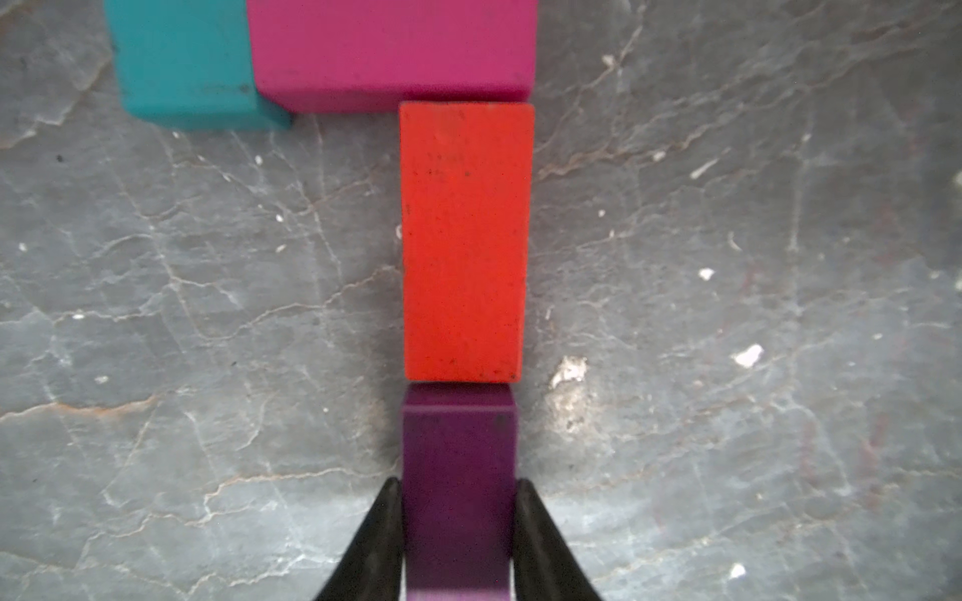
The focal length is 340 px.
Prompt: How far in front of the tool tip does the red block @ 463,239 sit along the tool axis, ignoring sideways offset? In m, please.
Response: 0.012m.

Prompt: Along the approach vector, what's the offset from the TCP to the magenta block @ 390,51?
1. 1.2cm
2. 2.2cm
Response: 2

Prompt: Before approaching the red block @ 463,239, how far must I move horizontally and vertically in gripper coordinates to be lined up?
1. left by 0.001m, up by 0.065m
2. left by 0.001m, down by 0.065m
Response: 1

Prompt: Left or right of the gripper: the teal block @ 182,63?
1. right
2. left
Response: 2

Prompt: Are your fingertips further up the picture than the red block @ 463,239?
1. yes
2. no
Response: 2

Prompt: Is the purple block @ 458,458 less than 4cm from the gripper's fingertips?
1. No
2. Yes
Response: 2

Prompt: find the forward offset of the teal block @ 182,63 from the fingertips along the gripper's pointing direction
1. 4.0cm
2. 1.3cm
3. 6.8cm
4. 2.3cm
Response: 4

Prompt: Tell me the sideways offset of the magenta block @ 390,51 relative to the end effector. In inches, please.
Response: Left by 0.7in.

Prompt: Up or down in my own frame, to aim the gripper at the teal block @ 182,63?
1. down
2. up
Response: 2

